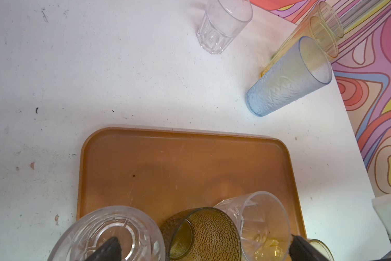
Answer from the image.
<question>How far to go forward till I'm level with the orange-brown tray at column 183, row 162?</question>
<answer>Approx. 7.1 inches.</answer>
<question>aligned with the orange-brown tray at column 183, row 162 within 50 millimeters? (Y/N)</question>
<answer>N.</answer>
